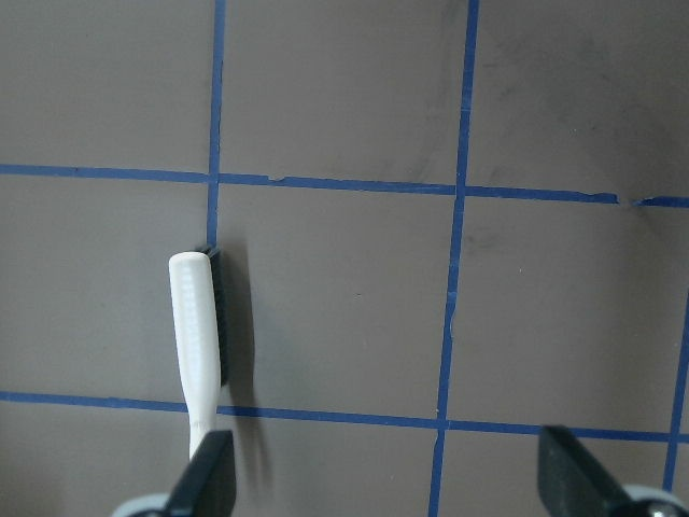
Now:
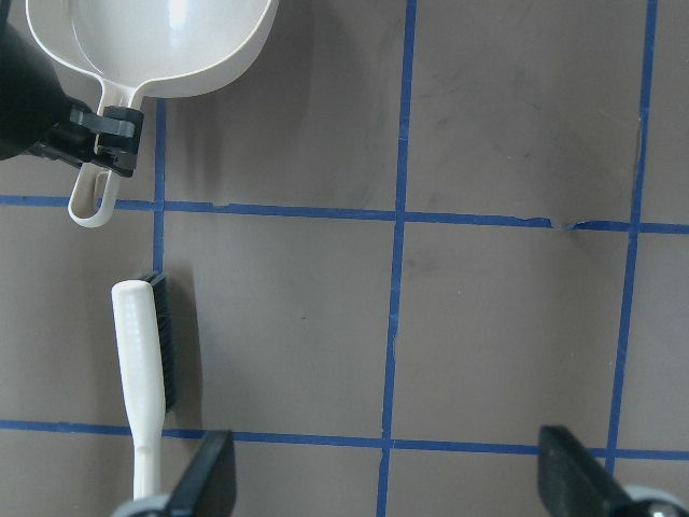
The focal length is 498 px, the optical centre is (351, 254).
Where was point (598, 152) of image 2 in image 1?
[668, 125]
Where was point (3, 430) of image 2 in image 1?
[54, 404]
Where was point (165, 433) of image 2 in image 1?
[219, 409]
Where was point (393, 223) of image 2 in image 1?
[453, 197]
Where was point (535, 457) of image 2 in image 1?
[595, 440]
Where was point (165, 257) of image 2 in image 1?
[219, 231]
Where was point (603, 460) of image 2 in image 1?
[665, 445]
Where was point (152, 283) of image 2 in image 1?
[209, 255]
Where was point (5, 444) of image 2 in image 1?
[56, 418]
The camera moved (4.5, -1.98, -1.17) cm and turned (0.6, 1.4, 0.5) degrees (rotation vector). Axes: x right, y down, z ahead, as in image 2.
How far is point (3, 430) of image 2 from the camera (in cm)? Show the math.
In image 1: (54, 404)
Lens distortion: small
Without the rotation = (54, 404) rotated by (-0.6, -1.4, -0.5) degrees = (38, 415)
Parallax in x = 38 - 3 = 35 px
Pixels from centre = 38 - 351 = -313 px
Depth = (focal length × move right - pixels from centre × move ahead) / parallax = (498 × 4.5 - (-313) × (-1.17)) / 35 = (2241 - 366.21) / 35 = 1874.79 / 35 = 53.6 cm
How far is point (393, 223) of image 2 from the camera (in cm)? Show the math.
In image 1: (453, 197)
Lens distortion: small
Without the rotation = (453, 197) rotated by (-0.6, -1.4, -0.5) degrees = (440, 202)
Parallax in x = 440 - 393 = 47 px
Pixels from centre = 440 - 351 = 89 px
Depth = (focal length × move right - pixels from centre × move ahead) / parallax = (498 × 4.5 - 89 × (-1.17)) / 47 = (2241 - (-104.13)) / 47 = 2345.13 / 47 = 49.9 cm
